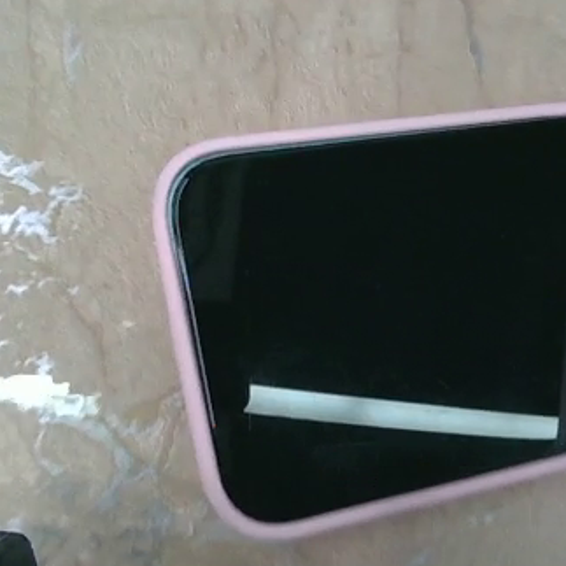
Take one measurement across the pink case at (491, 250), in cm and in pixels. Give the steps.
Real size: about 7.7 cm
Edges: (470, 112), (527, 479)
Apparent size = sqrt((527 - 470)^2 + (479 - 112)^2) = 371 px
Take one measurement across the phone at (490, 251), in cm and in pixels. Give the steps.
Real size: about 7.6 cm
Edges: (470, 114), (525, 478)
Apparent size = sqrt((525 - 470)^2 + (478 - 114)^2) = 368 px
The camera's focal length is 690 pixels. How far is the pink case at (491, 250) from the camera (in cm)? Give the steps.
Distance = focal length * real size / apparent size = 690 * 7.7 / 371 = 14.3 cm
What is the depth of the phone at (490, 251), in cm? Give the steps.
Distance = focal length * real size / apparent size = 690 * 7.6 / 368 = 14.2 cm
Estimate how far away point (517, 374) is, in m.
0.141
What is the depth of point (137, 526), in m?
0.130
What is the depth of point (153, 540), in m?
0.131
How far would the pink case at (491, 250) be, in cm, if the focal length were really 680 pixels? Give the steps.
Distance = focal length * real size / apparent size = 680 * 7.7 / 371 = 14.1 cm
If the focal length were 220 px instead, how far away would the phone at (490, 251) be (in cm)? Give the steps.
Distance = focal length * real size / apparent size = 220 * 7.6 / 368 = 4.5 cm
